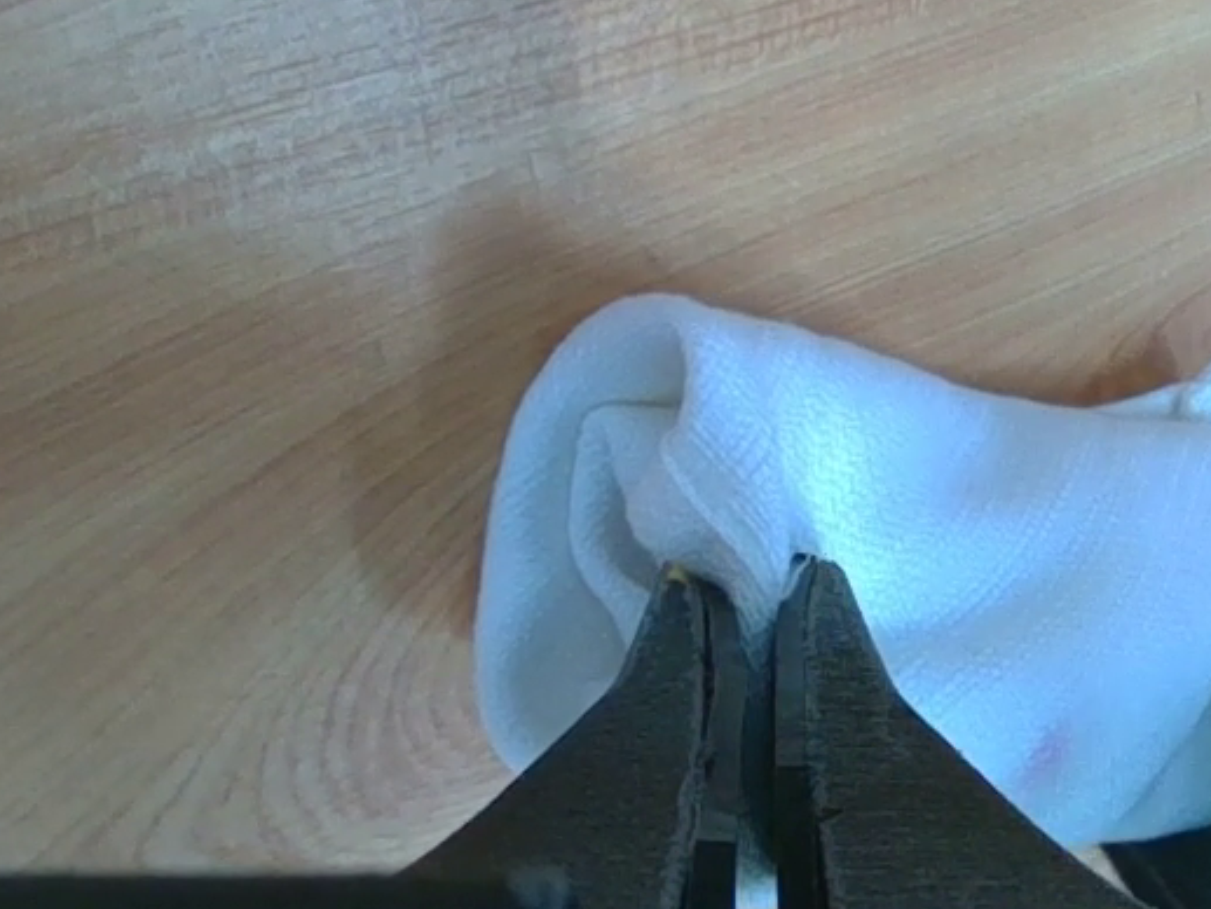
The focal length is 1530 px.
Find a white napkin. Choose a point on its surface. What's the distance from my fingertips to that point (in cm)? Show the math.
Where the fingertips would meet: pixel (763, 600), depth ≈ 14.9 cm
White napkin: pixel (1066, 547), depth ≈ 17.5 cm
Forward = object depth − fingertip depth = 17.5 − 14.9 = 2.6 cm
Right of the fingertips ≈ 3.5 cm
Down from the fingertips ≈ -0.3 cm
Total distance = √(forward² + right² + down²) = √(2.6² + 3.5² + (-0.3)²) = 4.4 cm
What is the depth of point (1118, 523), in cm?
18.1
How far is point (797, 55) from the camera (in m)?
0.159
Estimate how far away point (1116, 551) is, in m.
0.180
